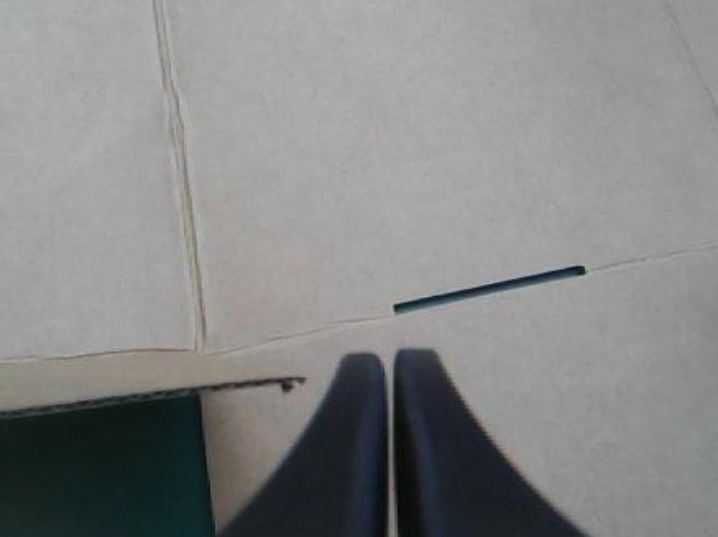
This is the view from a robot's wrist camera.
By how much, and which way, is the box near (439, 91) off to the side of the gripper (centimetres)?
Right by 1.9 cm.

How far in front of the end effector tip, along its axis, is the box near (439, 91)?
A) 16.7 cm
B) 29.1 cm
A

